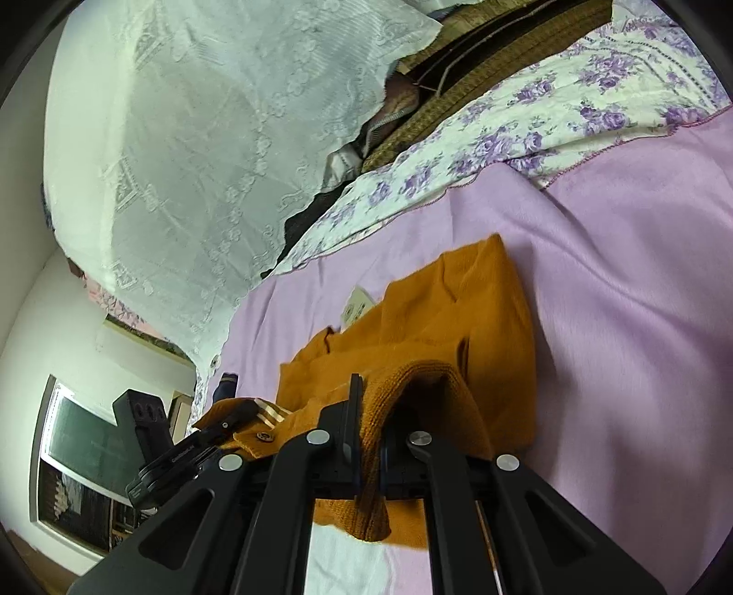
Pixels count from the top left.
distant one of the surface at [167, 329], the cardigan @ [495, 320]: The surface at [167, 329].
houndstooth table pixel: Houndstooth table not found.
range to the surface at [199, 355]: 108cm.
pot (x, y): Not in the image.
